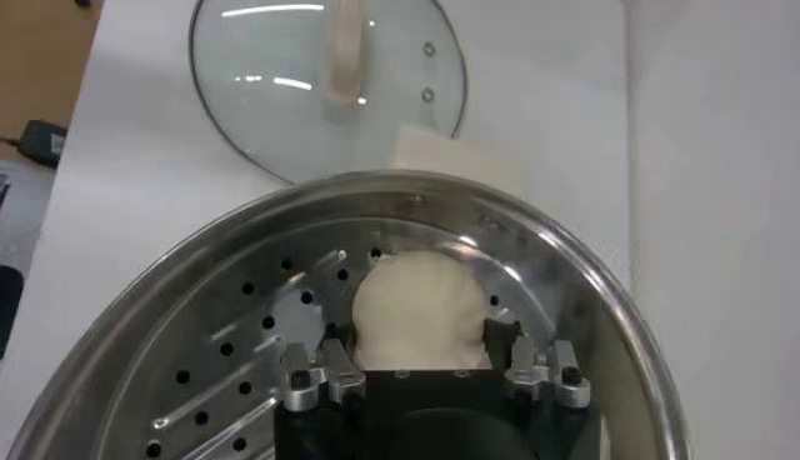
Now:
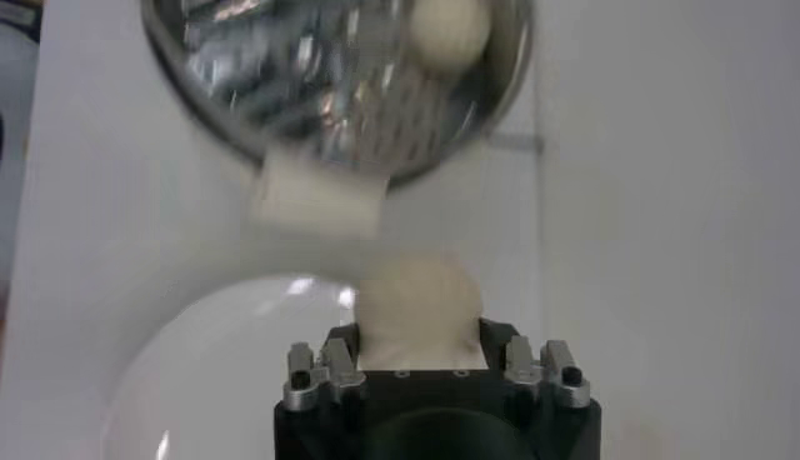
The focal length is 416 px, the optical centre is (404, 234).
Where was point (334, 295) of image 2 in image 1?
out of view
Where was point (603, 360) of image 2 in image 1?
out of view
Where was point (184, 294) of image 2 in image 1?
out of view
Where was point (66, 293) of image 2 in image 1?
out of view
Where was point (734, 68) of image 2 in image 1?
out of view
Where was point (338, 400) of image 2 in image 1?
on the gripper
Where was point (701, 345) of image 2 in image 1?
out of view
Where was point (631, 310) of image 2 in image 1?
out of view
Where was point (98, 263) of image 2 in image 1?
out of view
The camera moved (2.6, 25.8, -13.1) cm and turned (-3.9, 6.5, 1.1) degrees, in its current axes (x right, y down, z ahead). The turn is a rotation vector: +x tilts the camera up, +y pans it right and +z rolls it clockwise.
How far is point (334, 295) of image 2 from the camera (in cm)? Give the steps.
In image 1: out of view, so can't triangulate
Depth by eye ≈ 48.2 cm
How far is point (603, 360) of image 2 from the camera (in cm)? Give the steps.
In image 1: out of view, so can't triangulate
Depth by eye ≈ 46.5 cm
